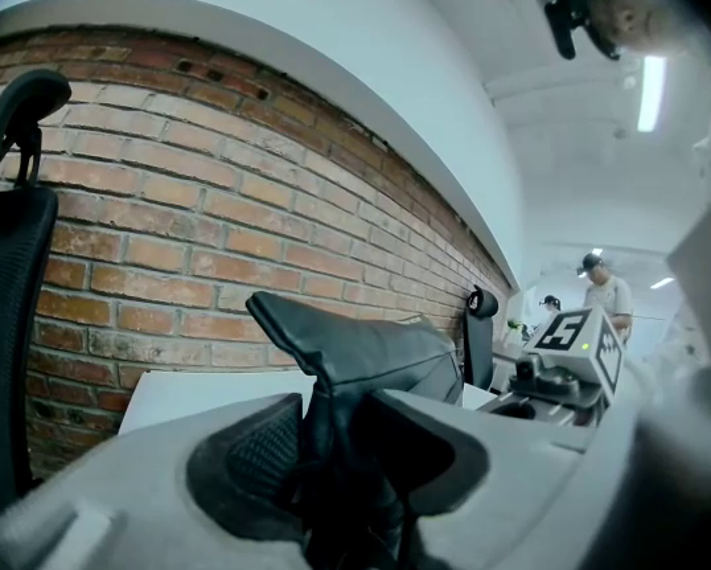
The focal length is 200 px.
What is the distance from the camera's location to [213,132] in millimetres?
285

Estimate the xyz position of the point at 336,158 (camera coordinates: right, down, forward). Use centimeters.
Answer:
(-4.5, -33.4, 47.7)

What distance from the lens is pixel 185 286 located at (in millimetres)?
289

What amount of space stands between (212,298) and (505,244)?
1582 mm

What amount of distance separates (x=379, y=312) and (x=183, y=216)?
56.8 cm

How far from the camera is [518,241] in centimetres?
155.3

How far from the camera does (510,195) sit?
1227mm

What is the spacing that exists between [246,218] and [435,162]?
1.907 feet

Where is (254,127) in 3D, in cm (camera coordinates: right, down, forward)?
(-20.7, -34.2, 33.6)

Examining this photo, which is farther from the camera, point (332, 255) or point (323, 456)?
point (332, 255)

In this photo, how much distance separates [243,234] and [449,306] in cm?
97.7

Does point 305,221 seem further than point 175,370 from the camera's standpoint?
Yes

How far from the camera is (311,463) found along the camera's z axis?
0.08m

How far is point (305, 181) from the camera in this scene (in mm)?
430

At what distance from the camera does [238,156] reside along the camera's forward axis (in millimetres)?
327

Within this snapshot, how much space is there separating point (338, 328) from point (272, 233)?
1.156 ft

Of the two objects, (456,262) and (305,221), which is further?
(456,262)

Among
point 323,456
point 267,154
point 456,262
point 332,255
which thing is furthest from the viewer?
point 456,262

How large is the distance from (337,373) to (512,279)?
7.669ft

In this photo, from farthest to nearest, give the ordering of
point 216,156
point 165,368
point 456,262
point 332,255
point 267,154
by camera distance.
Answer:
point 456,262
point 332,255
point 267,154
point 216,156
point 165,368

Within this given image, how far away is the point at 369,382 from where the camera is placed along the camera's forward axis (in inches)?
4.03

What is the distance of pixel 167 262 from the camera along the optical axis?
0.27 meters

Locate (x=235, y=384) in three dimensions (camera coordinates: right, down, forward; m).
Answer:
(-0.237, 0.198, 0.329)
